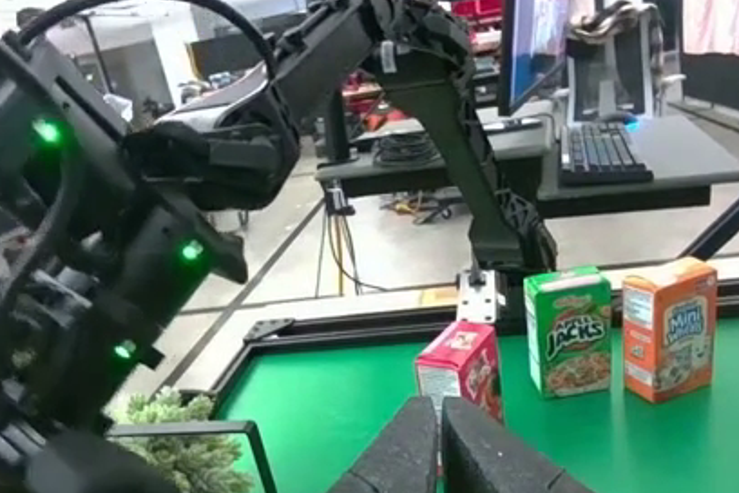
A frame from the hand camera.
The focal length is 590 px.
Determine the distance from the orange box at [671, 292] to the red cereal box at [457, 365]. Tell me briefly. -> Around 215 millimeters.
Does a 50 millimeters opening suffice to grasp the orange box at [671, 292] across its width? Return a boolean. -> false
Please tell me the depth of the orange box at [671, 292] as seen from the camera. Tell me briefly. -> Roughly 518 millimeters from the viewpoint.
Need the orange box at [671, 292]'s length. Answer in a sentence. -> I make the orange box at [671, 292] about 129 millimeters.
